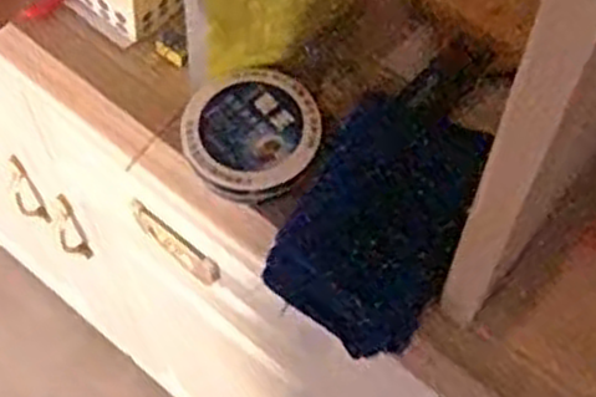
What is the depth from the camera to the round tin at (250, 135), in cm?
51.7
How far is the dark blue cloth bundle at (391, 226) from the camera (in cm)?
50.4
